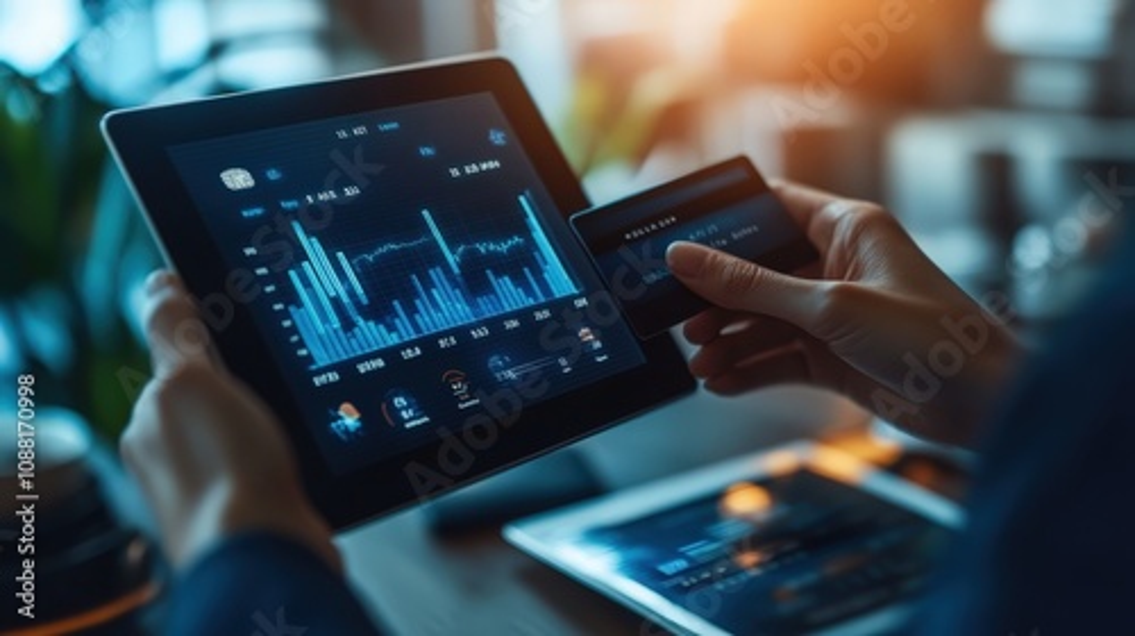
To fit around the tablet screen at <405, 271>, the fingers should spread 17 centimeters.
